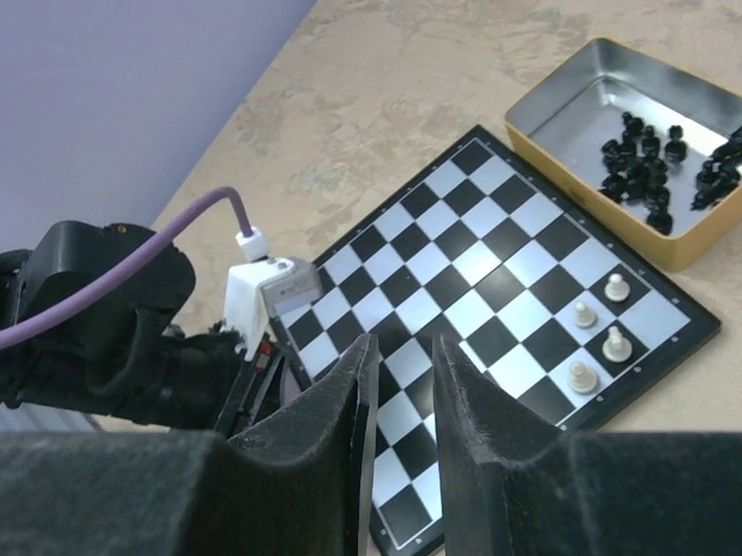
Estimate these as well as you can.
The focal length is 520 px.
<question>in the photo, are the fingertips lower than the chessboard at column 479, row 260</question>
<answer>yes</answer>
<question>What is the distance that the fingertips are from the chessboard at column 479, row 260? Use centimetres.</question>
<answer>28.9 centimeters</answer>
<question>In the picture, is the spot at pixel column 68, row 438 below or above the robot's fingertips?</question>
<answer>below</answer>
